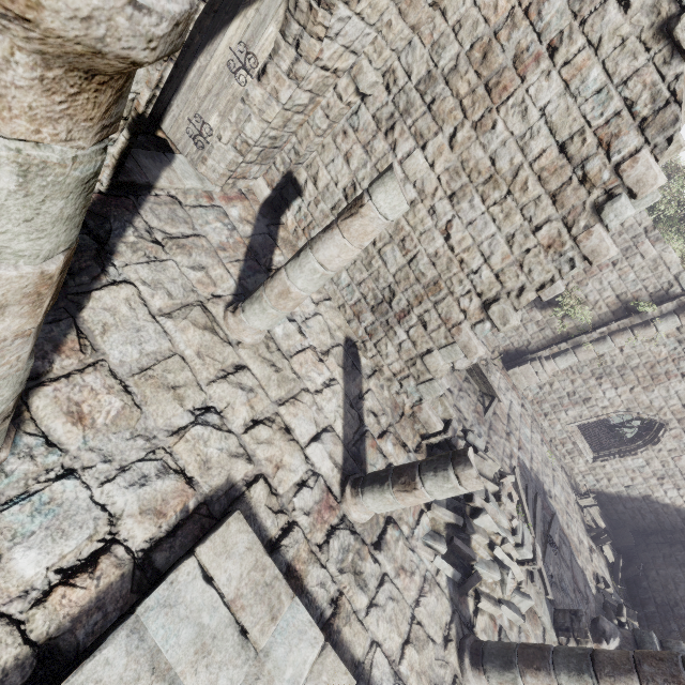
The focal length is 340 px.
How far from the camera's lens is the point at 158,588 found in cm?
314

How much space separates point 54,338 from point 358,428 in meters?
4.79

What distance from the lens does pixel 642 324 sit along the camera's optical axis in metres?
12.7

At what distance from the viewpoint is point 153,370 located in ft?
14.2

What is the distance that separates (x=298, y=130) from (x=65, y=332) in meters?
5.32

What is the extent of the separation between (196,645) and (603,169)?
765 cm

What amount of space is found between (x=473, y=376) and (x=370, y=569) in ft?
26.8

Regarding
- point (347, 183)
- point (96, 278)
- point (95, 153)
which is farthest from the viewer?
point (347, 183)

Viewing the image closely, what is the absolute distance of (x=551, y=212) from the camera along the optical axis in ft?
17.9

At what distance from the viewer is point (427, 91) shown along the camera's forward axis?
577 cm

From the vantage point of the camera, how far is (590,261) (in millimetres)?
5387

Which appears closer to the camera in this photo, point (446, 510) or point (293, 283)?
point (293, 283)

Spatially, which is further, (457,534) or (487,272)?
(457,534)

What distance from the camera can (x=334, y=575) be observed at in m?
4.82

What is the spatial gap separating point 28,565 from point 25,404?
56.2 inches

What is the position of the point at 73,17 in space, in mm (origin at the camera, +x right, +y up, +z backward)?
(-462, 557, -587)

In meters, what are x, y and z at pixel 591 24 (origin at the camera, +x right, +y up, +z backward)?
(3.38, 4.33, -4.65)

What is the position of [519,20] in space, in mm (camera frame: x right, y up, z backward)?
(2578, 4681, -4984)

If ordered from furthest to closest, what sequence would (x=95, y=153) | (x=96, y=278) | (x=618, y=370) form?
(x=618, y=370)
(x=96, y=278)
(x=95, y=153)

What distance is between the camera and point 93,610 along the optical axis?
300 centimetres

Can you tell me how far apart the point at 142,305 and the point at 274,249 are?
3.22 metres

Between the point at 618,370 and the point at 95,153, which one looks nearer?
the point at 95,153

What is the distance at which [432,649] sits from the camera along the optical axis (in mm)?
5434
